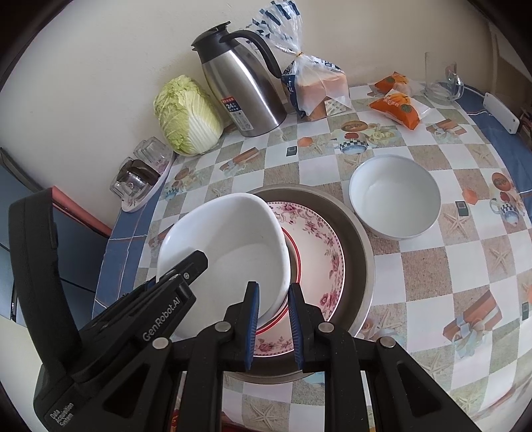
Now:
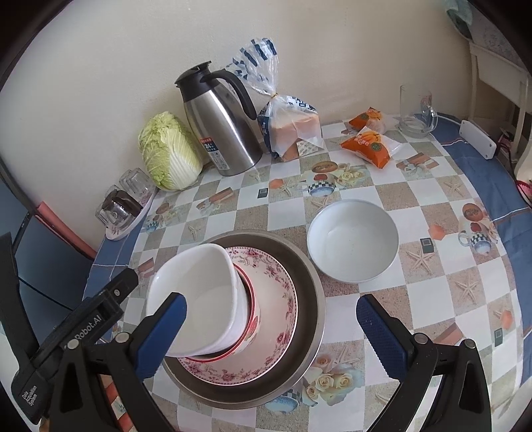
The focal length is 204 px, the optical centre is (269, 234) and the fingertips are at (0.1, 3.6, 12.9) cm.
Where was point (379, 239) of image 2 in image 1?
[420, 196]
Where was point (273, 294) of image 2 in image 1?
[313, 253]
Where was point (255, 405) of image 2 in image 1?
[295, 378]
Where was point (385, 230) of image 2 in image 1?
[426, 188]
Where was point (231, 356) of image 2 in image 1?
[277, 323]
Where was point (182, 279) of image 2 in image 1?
[206, 235]
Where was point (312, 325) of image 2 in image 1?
[360, 283]
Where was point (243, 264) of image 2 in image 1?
[279, 221]
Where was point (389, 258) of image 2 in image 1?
[433, 215]
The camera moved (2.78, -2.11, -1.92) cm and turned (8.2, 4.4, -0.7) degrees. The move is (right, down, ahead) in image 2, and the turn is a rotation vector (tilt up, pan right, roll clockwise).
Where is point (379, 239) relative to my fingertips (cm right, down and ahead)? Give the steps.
In image 1: (420, 196)
Lens distortion: too large to triangulate
Depth by eye ≈ 23.9 cm
Right of the camera ≈ 14.3 cm
Down from the camera ≈ 0.7 cm
From the fingertips = (right, down, depth) − fingertips = (14.3, 0.7, 23.9) − (0.1, 3.6, 12.9) = (14.2, -2.9, 11.0) cm
Between the fingers? no
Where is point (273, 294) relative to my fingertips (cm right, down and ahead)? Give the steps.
In image 1: (313, 253)
Lens distortion: small
With the camera's turn undone = (313, 253) rotated by (-8.2, -4.4, 0.7) degrees = (297, 283)
Disparity in x = 297 − 273 = 24 px
Pixels from centre = 297 − 269 = 28 px
Depth = (focal length × move right − pixels from centre × move ahead) ÷ disparity = (204 × 2.78 − 28 × (-1.92)) ÷ 24 = (567.12 − (-53.76)) ÷ 24 = 620.88 ÷ 24 = 25.9 cm
Right of the camera ≈ 0.5 cm
Down from the camera ≈ 7.9 cm
From the fingertips = (right, down, depth) − fingertips = (0.5, 7.9, 25.9) − (0.1, 3.6, 12.9) = (0.4, 4.3, 13.0) cm
Between the fingers? no
